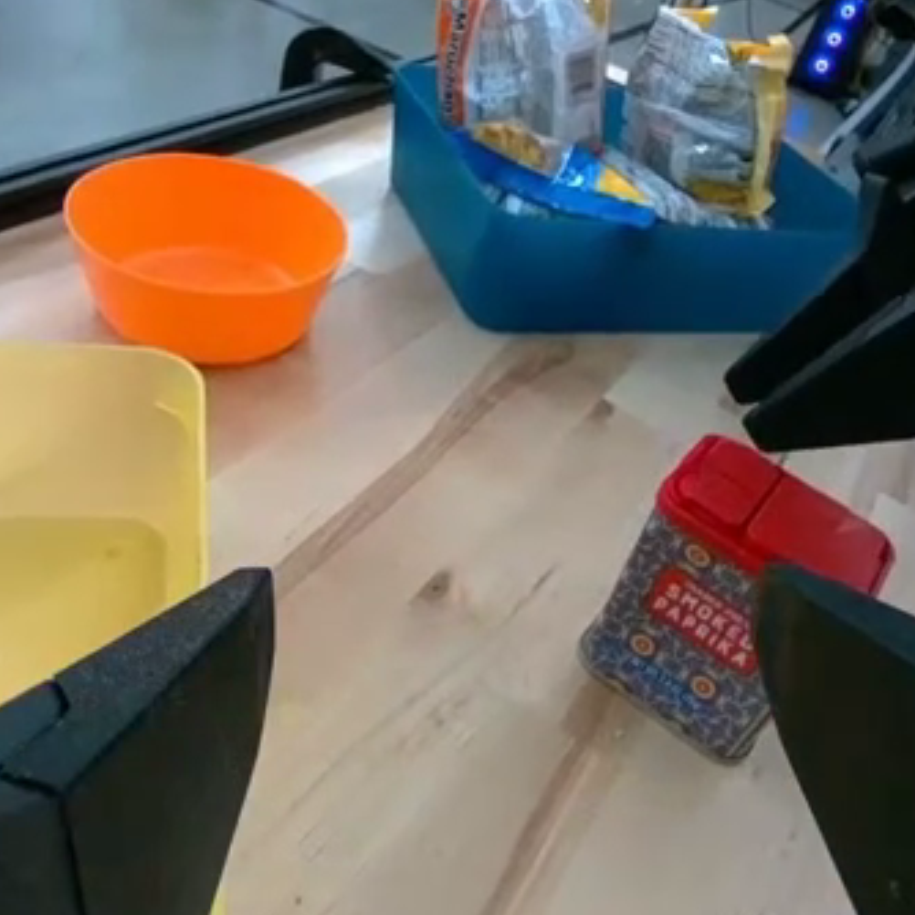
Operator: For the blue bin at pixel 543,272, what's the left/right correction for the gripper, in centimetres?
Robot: 4.0 cm right
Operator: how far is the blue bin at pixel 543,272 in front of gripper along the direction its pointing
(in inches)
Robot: 13.2 in
